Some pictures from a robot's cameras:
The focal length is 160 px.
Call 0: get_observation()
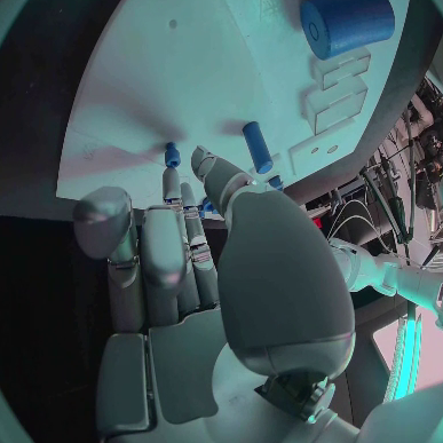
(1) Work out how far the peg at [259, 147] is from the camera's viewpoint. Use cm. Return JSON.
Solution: {"estimate_cm": 12.3}
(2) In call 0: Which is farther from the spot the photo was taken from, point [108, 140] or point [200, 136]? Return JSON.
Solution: {"estimate": "point [200, 136]"}
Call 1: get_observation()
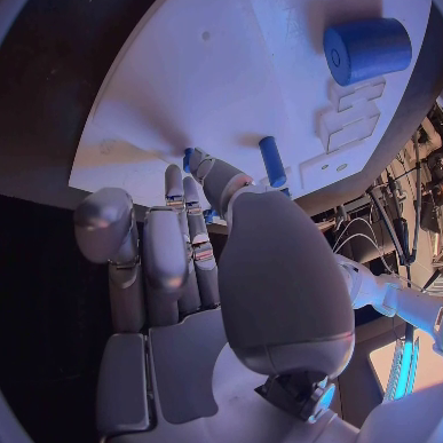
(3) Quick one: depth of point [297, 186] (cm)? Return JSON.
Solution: {"estimate_cm": 28.4}
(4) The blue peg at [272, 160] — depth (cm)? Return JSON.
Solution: {"estimate_cm": 12.8}
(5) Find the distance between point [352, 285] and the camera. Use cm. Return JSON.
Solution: {"estimate_cm": 28.0}
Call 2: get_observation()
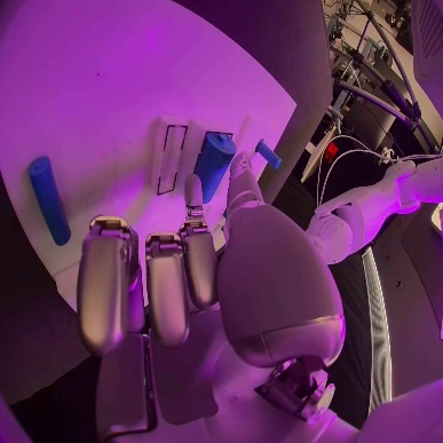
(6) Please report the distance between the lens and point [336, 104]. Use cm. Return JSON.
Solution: {"estimate_cm": 89.0}
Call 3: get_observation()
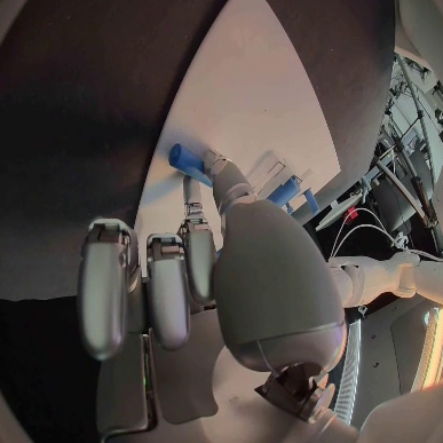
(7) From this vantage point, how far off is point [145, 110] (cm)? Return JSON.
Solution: {"estimate_cm": 7.8}
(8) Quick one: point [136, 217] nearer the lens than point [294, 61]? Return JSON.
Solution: {"estimate": false}
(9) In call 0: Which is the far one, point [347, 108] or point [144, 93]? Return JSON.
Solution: {"estimate": "point [347, 108]"}
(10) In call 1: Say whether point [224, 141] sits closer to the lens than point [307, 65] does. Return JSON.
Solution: {"estimate": false}
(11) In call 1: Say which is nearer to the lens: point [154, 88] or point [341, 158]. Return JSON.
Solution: {"estimate": "point [154, 88]"}
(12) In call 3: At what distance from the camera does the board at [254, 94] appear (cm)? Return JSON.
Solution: {"estimate_cm": 9.3}
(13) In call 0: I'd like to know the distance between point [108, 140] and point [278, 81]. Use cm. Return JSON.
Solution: {"estimate_cm": 15.0}
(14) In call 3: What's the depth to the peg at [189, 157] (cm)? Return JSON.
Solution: {"estimate_cm": 10.7}
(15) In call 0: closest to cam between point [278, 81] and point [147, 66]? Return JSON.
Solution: {"estimate": "point [147, 66]"}
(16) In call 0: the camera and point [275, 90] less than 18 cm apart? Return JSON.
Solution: {"estimate": true}
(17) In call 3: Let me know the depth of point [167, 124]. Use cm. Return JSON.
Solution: {"estimate_cm": 8.7}
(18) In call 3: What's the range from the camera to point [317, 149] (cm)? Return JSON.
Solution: {"estimate_cm": 18.4}
